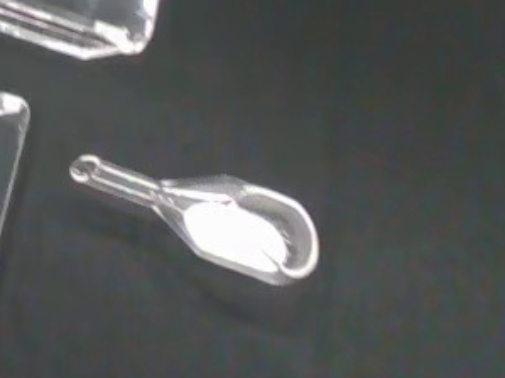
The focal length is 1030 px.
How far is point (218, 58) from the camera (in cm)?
46.8
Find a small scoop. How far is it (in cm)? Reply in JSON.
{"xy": [255, 232], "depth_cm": 42.4}
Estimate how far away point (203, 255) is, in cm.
41.8
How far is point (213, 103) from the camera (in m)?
0.456
